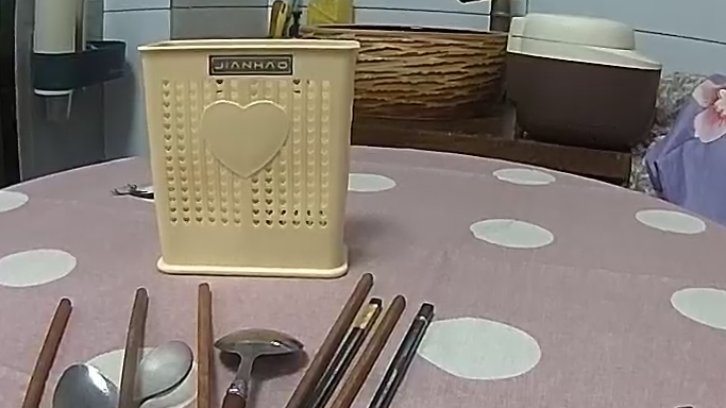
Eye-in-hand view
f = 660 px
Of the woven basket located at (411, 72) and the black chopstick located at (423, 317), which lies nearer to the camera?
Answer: black chopstick
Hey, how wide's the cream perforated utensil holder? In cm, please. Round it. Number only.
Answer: 13
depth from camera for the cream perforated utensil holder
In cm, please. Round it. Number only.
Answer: 40
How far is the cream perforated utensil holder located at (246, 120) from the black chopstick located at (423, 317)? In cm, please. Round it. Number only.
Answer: 16
